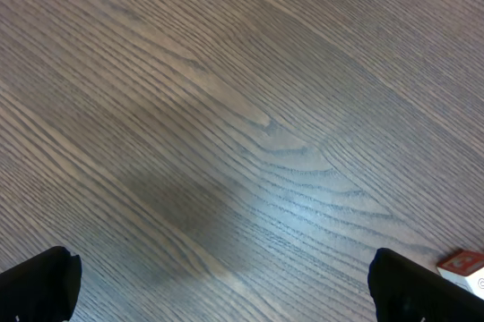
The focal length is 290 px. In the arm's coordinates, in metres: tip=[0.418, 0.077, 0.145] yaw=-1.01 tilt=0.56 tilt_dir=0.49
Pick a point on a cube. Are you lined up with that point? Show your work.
Cube: pixel (471, 267)
Where the gripper would land: (205, 219)
Error right in the image ≈ 0.207 m
Error up in the image ≈ -0.034 m
Image right, in the arm's axes = (cos(yaw), sin(yaw)) = (cos(-1.01), sin(-1.01)) = (0.532, -0.847)
Image up, in the arm's axes = (-sin(yaw), cos(yaw)) = (0.847, 0.532)
Move = error right × image right + error up × image up = 0.207 × (0.532, -0.847) + (-0.034) × (0.847, 0.532) = (0.081, -0.193) m
Goal = tip + move = (0.418, 0.077) + (0.081, -0.193) = (0.499, -0.116) m
Length of the move = √(0.081² + (-0.193)²) = 0.209 m
Lined up (within 0.02 m)? 0.209 ≥ 0.02, so no
